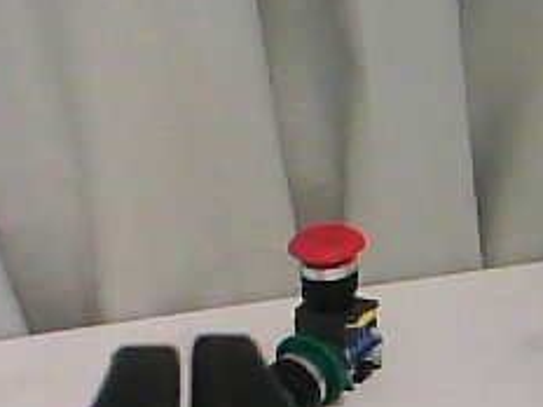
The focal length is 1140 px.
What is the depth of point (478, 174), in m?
0.68
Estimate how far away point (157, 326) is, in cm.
66.9
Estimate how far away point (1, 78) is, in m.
0.65
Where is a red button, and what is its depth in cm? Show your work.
Location: (324, 246)
Edge pixels: (289, 245), (363, 245)
Apparent span = 363 − 289 = 74 px
Real span ≈ 3.7 cm
Depth = focal length × real span ÷ apparent span = 1140 × 3.7 ÷ 74 = 57.0 cm
